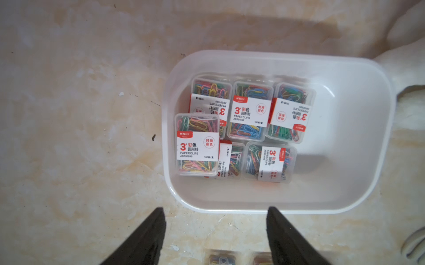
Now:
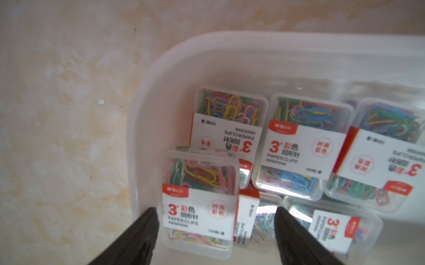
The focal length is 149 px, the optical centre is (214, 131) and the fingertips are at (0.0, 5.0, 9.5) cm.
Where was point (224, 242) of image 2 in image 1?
[213, 165]
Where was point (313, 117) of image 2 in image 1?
[256, 94]
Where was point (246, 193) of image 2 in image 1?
[223, 142]
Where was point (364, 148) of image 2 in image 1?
[280, 107]
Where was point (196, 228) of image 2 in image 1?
[197, 156]
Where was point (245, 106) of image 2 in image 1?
[220, 90]
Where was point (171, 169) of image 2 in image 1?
[181, 123]
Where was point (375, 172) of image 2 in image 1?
[287, 119]
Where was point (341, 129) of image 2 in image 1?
[269, 99]
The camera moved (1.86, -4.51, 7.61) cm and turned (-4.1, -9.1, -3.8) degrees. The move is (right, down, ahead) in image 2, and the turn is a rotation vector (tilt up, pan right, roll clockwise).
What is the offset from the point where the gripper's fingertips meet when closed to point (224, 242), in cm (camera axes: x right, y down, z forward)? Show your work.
Match in image 1: (213, 165)
Lens distortion: small
Corrected for the turn = (213, 165) rotated by (4.1, 9.1, 3.8) degrees = (235, 155)
Shift in y = 155 - 242 = -87 px
Pixels from centre = 155 - 131 = 24 px
Depth = (focal length * move down - pixels from centre * move ahead) / shift = (149 * (-4.51) - 24 * 7.61) / (-87) = (-671.99 - 182.64) / (-87) = -854.63 / (-87) = 9.8 cm
Right of the camera ≈ 0.6 cm
Down from the camera ≈ 6.9 cm
From the fingertips = (right, down, depth) - fingertips = (0.6, 6.9, 9.8) - (0.0, 5.0, 9.5) = (0.6, 1.9, 0.3) cm
Would closing now pinch that exact spot? maybe
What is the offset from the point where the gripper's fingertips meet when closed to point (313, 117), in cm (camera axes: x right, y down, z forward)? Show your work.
Match in image 1: (256, 94)
Lens distortion: small, but non-square pixels can throw off triangulation
Depth by eye ≈ 9.9 cm
Right of the camera = (x - centre x) * depth / focal length = (313 - 214) * 9.9 / 149 = 6.6 cm
Down from the camera = (y - centre y) * depth / focal length = (117 - 131) * 9.9 / 149 = -0.9 cm
From the fingertips = (right, down, depth) - fingertips = (6.6, -0.9, 9.9) - (0.0, 5.0, 9.5) = (6.6, -5.9, 0.4) cm
Would closing now pinch that exact spot? no
